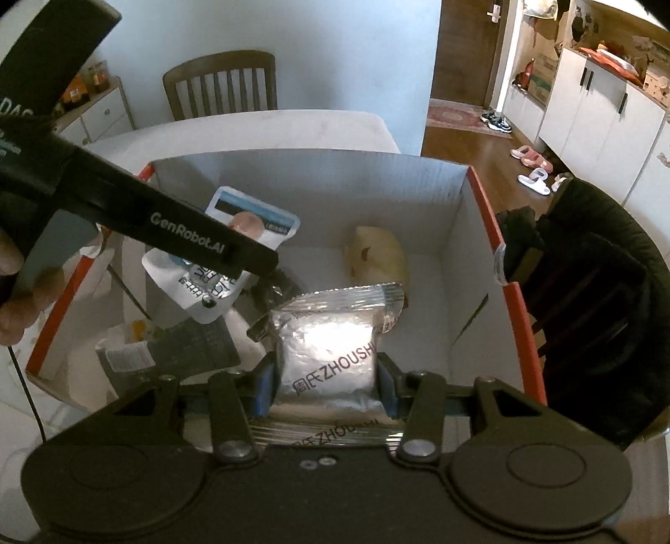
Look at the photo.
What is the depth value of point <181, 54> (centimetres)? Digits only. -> 83.6
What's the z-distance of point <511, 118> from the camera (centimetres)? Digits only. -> 203.4
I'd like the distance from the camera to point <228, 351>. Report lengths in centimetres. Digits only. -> 17.8
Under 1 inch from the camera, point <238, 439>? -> no
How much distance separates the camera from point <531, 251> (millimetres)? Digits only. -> 519
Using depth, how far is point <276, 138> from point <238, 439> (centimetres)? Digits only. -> 48.0
